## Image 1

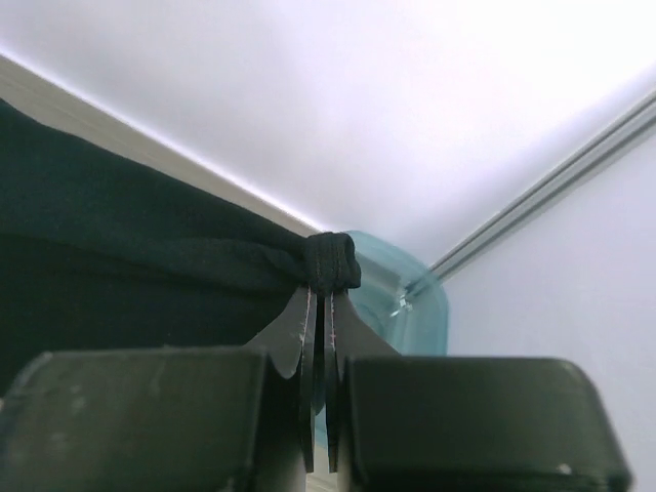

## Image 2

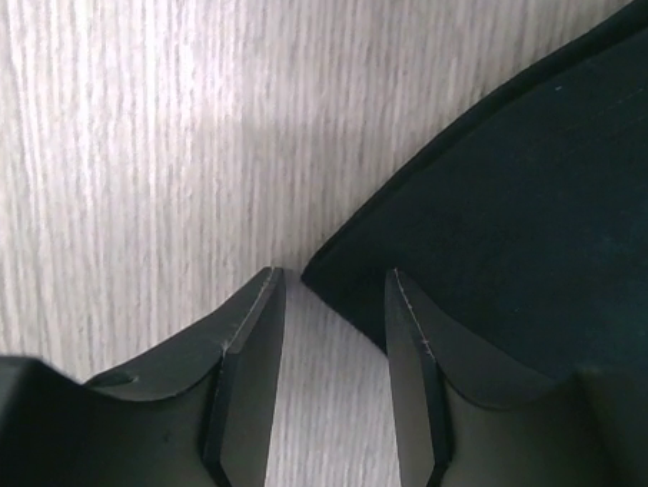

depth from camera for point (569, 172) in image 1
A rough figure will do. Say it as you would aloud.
Fifty-seven centimetres.

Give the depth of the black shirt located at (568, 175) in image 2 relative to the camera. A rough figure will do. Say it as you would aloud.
Fourteen centimetres.

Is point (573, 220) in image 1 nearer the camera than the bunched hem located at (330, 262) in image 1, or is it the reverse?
The bunched hem located at (330, 262) in image 1.

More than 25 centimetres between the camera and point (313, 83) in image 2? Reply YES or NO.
NO.

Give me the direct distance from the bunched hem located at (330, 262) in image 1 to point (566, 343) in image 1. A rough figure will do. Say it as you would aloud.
Forty-three centimetres.

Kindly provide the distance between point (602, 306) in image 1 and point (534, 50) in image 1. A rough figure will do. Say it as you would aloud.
Thirty-one centimetres.

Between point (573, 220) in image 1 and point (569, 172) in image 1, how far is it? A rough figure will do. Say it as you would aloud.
Seven centimetres.

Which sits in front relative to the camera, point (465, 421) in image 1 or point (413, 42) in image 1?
Point (465, 421) in image 1.

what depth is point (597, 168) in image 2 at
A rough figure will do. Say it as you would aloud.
Fourteen centimetres.

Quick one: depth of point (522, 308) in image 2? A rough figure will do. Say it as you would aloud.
Sixteen centimetres.

